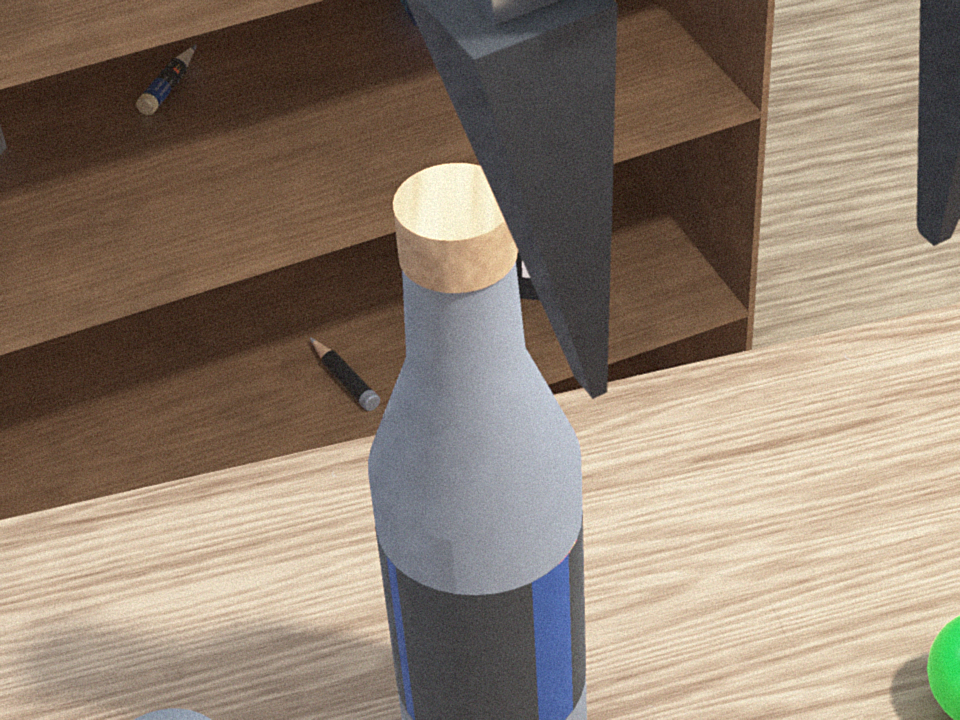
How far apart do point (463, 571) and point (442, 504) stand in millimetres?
24

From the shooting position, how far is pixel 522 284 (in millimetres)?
1563

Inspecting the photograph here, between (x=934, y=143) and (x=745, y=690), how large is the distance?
33.7cm

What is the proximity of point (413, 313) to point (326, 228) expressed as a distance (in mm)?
868

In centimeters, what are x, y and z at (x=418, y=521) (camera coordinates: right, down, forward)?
(-1.7, 4.4, 50.8)

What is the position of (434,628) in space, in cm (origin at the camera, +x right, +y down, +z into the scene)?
(-1.3, 7.7, 53.7)

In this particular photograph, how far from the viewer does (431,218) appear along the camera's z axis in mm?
459

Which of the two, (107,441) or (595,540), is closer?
(595,540)

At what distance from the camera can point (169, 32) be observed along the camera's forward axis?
116.4 centimetres

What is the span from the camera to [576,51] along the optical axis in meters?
0.26

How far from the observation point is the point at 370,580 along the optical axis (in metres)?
0.68

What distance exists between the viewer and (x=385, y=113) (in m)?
1.43

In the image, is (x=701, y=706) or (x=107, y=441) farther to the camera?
(x=107, y=441)

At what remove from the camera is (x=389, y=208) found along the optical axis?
1350 millimetres

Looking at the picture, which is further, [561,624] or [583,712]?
[583,712]

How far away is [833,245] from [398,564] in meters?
1.46

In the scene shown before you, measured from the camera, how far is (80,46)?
3.798 feet

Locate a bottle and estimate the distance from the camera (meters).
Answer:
[475, 478], 0.498 meters
